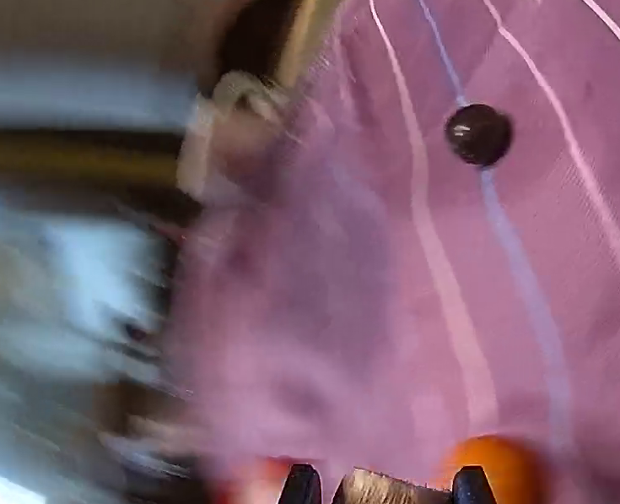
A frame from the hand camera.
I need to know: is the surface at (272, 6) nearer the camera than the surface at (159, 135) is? yes
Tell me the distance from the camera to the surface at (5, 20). around 1.54m
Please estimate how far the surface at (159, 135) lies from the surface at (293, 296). around 1.63m
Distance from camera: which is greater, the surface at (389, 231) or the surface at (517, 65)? the surface at (389, 231)
